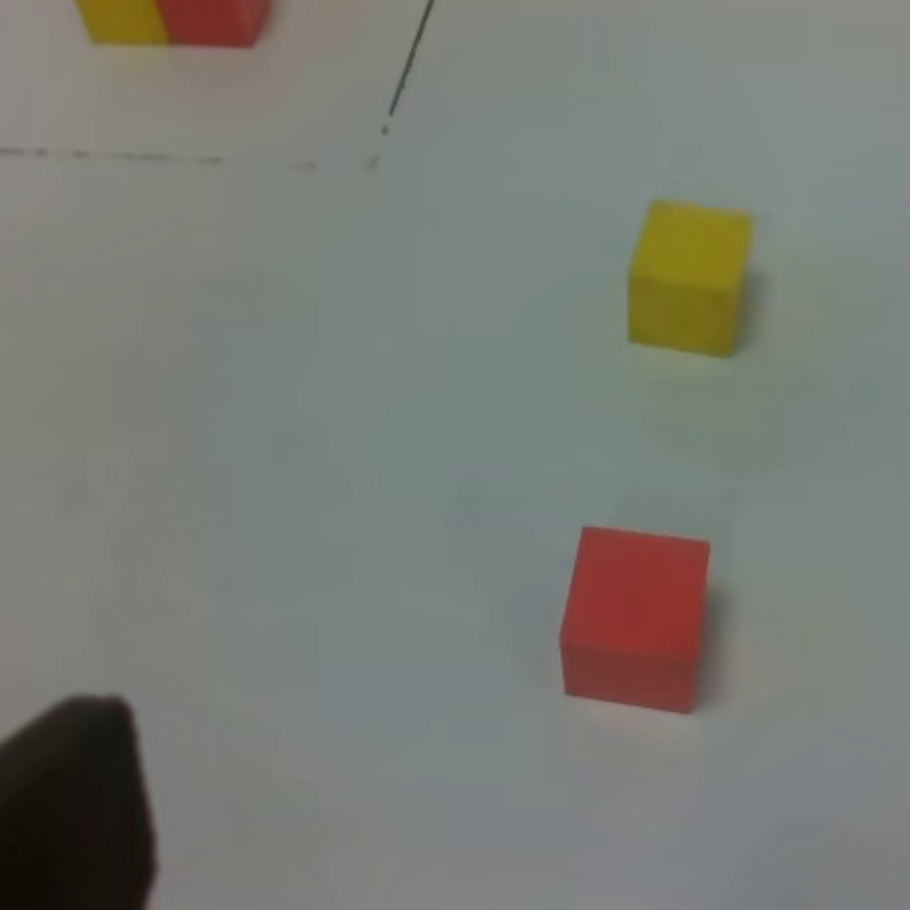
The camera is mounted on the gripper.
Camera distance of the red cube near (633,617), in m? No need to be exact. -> 0.36 m.
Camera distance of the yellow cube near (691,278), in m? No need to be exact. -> 0.44 m.
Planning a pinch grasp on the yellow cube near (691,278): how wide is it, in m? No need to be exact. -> 0.04 m.
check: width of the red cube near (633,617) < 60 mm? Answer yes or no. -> Yes.
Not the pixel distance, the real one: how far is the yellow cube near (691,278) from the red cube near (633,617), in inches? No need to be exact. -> 6 in.
